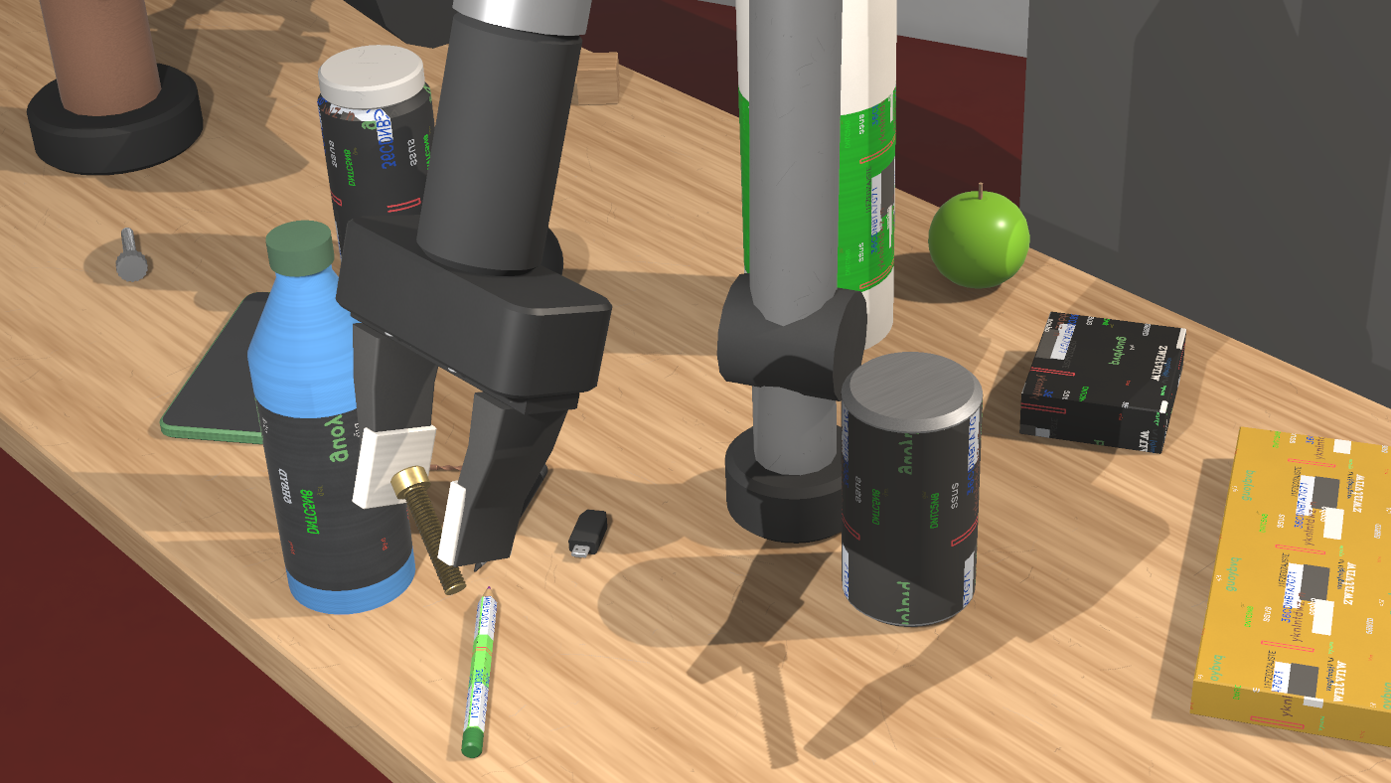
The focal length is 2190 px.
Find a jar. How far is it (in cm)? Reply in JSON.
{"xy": [375, 132], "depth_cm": 128.5}
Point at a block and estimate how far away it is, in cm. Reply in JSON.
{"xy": [598, 78], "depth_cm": 155.2}
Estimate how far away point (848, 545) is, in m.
1.059
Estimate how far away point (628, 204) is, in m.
1.438
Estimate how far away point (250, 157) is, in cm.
151.6
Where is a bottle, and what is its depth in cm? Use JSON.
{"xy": [319, 436], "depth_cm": 103.2}
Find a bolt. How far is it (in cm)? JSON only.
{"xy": [426, 521], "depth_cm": 73.6}
